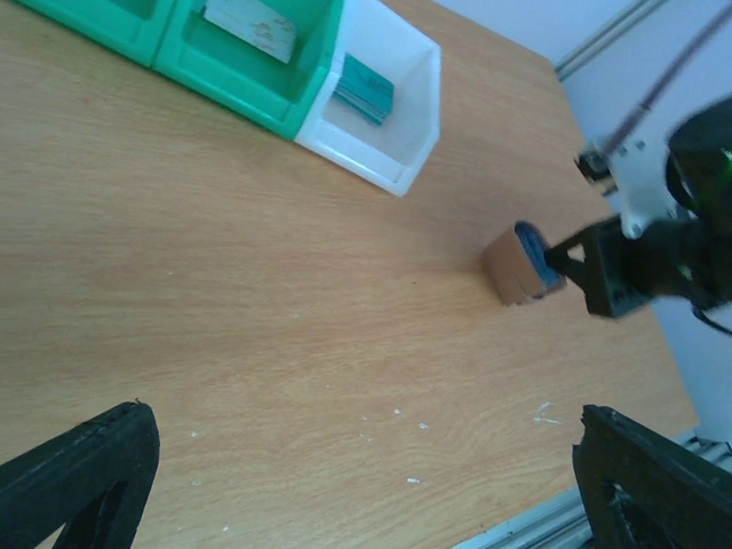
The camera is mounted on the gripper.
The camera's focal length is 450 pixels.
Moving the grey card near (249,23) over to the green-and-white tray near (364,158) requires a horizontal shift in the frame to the right.
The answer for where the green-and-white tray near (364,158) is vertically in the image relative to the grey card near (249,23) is down.
